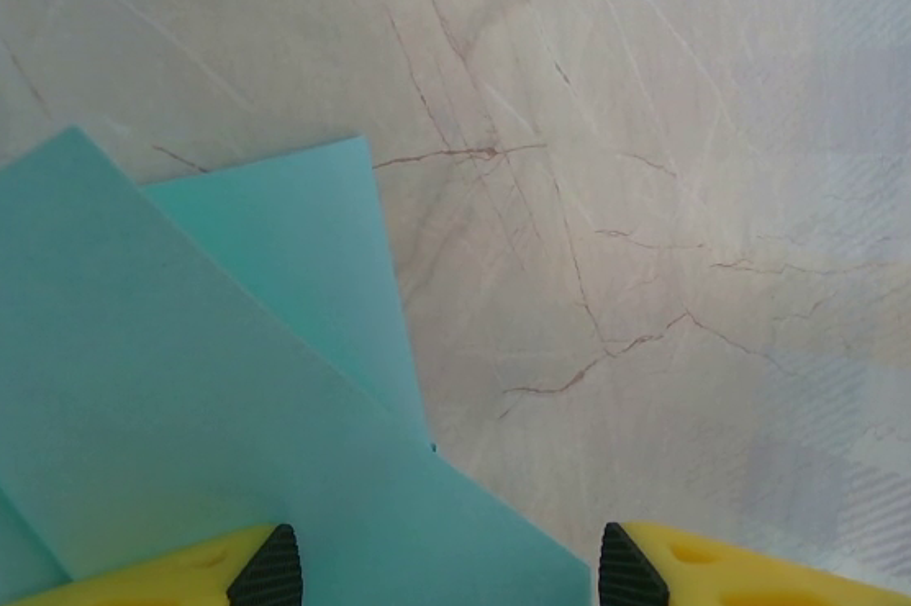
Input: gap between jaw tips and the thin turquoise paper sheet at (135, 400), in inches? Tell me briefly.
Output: roughly 1.9 inches
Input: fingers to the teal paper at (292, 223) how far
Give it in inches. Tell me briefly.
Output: Close to 2.0 inches.
